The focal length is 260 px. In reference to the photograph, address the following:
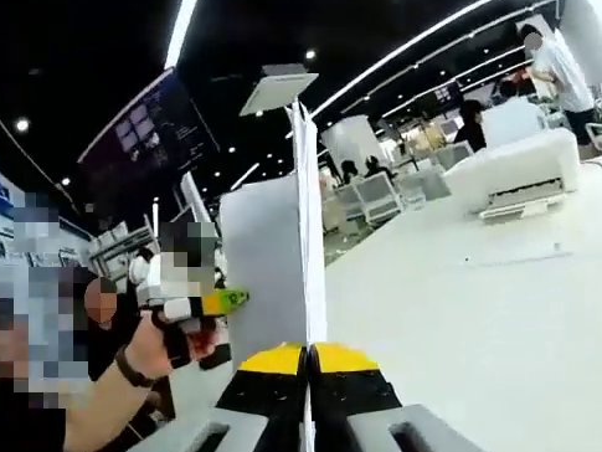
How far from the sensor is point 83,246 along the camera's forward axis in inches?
137.11

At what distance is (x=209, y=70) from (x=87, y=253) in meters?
3.717

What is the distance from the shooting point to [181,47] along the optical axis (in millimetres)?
1574

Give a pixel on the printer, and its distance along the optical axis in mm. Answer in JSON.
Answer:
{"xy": [520, 175], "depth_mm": 506}

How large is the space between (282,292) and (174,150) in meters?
0.756

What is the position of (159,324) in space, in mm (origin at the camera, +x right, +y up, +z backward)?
(-174, -121, -271)

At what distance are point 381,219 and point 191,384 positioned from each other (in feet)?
9.604

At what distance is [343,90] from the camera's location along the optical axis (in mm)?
4369

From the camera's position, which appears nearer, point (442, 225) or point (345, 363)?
point (345, 363)

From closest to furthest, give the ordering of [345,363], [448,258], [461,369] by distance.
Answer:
[345,363], [461,369], [448,258]

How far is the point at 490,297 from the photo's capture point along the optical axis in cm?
30.6

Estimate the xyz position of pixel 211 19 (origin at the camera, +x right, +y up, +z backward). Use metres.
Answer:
(-0.846, 1.922, -1.764)

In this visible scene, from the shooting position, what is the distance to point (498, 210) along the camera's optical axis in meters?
0.518

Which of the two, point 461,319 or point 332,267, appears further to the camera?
point 332,267

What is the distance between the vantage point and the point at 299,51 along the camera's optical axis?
2886 millimetres

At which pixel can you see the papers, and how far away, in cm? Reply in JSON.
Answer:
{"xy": [269, 272], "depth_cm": 24.1}

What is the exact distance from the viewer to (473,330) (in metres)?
0.268

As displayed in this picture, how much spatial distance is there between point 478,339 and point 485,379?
0.229 feet

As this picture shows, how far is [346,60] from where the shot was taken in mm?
3481
